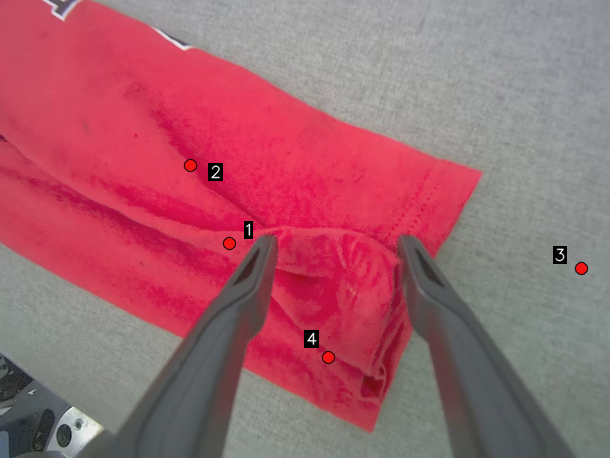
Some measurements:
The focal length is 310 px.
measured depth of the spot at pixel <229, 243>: 0.15 m
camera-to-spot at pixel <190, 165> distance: 0.15 m
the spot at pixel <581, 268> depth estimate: 0.11 m
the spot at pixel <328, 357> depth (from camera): 0.14 m
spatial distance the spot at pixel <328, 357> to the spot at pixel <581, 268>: 0.11 m
